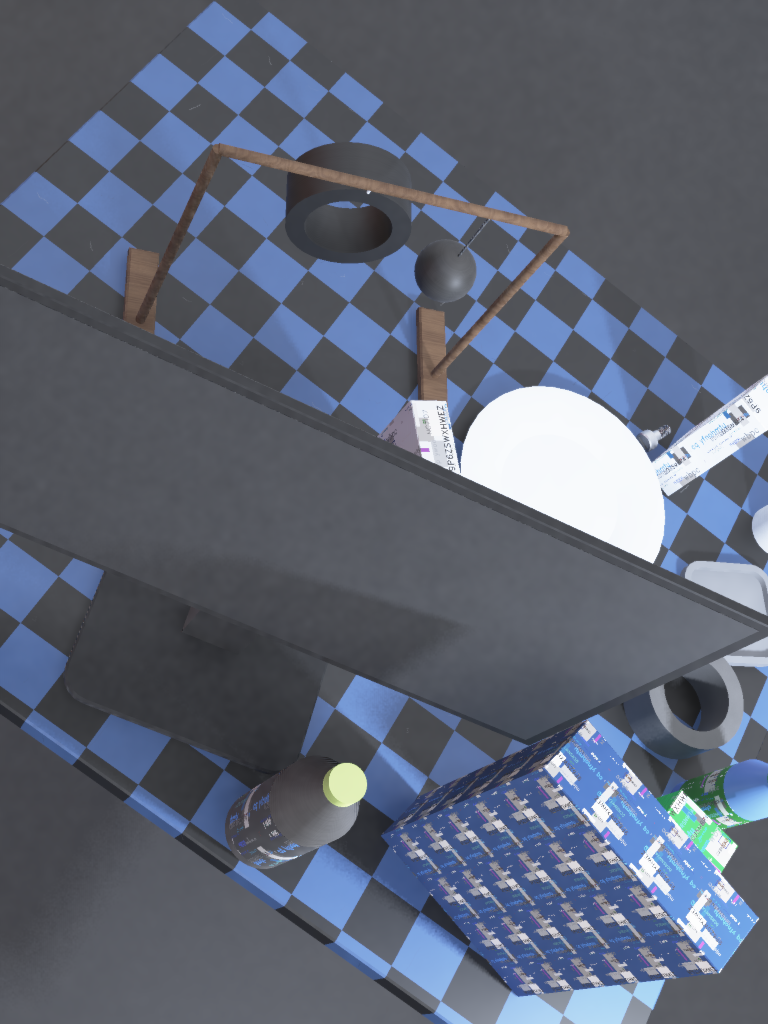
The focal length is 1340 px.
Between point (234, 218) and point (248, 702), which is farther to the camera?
point (234, 218)

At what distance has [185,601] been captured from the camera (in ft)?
3.620

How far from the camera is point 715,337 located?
275.2cm

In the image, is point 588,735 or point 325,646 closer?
point 588,735

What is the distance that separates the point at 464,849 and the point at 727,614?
344 millimetres

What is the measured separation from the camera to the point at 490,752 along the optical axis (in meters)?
1.275

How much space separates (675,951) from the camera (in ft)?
3.152

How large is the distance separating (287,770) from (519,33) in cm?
222.6

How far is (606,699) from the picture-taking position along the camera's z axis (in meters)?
1.050

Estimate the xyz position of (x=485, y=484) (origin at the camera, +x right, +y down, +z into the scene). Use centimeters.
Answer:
(10.4, -2.8, 137.3)

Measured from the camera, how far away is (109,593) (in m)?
1.178

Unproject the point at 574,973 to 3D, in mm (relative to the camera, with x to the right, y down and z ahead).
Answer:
(155, 376, 1092)

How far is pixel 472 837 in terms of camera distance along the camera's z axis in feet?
3.541

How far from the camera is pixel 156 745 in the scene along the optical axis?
1.155 m

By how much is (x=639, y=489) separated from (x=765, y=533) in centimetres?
15.8

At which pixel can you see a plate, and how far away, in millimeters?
[568, 465], 1431 millimeters

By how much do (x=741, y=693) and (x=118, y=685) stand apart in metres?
0.624

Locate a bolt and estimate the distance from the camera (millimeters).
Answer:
[652, 437], 1466 millimeters

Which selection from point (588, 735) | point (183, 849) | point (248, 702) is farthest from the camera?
point (183, 849)
